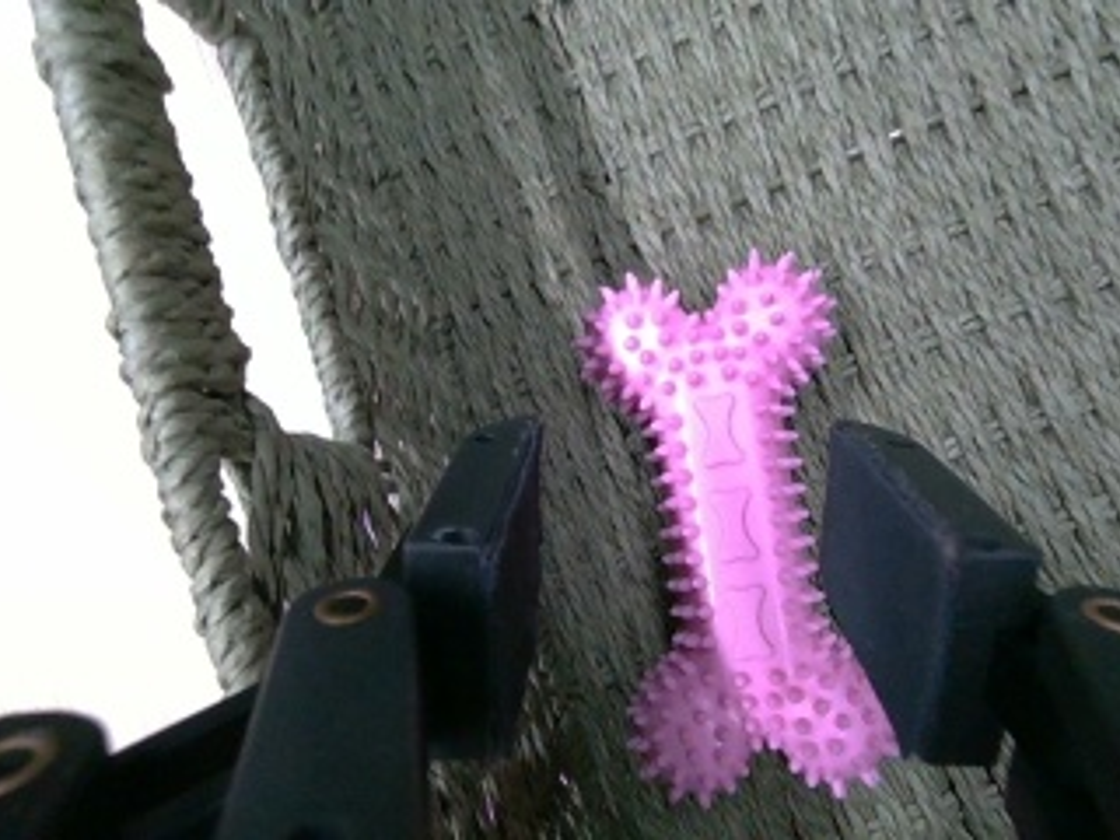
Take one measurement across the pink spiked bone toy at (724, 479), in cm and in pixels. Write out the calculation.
Real size: about 9.4 cm
Edges: (701, 314), (763, 747)
Apparent size = sqrt((763 - 701)^2 + (747 - 314)^2) = 437 px
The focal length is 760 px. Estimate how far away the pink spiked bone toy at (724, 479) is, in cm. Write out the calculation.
Distance = focal length * real size / apparent size = 760 * 9.4 / 437 = 16.3 cm
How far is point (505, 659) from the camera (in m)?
0.077
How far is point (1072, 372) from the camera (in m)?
0.181
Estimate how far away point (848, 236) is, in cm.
19.1
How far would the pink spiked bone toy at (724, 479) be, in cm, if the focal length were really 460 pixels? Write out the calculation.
Distance = focal length * real size / apparent size = 460 * 9.4 / 437 = 9.9 cm
